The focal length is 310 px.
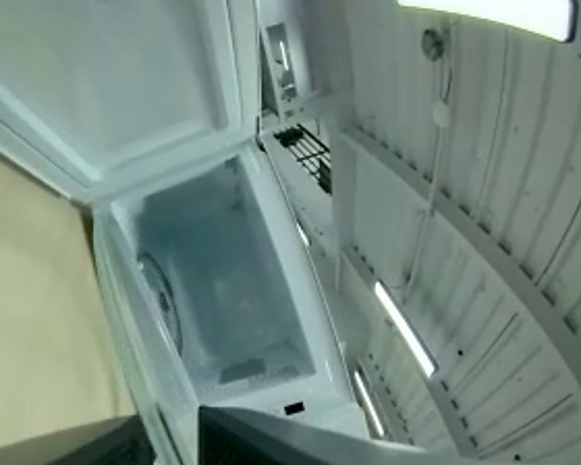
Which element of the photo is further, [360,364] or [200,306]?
[360,364]

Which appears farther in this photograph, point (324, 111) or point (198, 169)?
point (324, 111)

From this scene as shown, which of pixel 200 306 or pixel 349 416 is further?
pixel 200 306

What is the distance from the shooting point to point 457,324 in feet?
10.461

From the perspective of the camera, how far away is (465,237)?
2547 mm

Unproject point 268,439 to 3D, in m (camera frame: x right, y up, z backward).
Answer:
(-0.003, -0.058, -0.080)

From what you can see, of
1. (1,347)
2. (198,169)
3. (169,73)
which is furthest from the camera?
(198,169)

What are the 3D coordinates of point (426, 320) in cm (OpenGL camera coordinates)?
(163.8, -99.4, -375.2)

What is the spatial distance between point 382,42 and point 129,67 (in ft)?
10.378

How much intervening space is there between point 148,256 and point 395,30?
294.0cm

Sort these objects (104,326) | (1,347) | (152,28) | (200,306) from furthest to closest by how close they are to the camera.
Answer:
1. (200,306)
2. (104,326)
3. (152,28)
4. (1,347)

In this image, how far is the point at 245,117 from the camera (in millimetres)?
331

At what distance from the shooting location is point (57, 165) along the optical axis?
0.246m

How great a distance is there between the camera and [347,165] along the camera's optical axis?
419.9cm

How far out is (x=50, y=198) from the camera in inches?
10.85

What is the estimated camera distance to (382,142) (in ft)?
11.431

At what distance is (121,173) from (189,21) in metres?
0.188

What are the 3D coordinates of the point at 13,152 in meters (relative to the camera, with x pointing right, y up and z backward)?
(-0.235, 0.079, -0.200)

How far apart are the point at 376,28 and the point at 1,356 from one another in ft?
11.108

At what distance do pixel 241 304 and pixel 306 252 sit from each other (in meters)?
0.276

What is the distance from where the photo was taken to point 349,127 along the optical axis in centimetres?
383.1

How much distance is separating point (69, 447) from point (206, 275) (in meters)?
0.552

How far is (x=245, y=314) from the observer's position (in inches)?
23.50
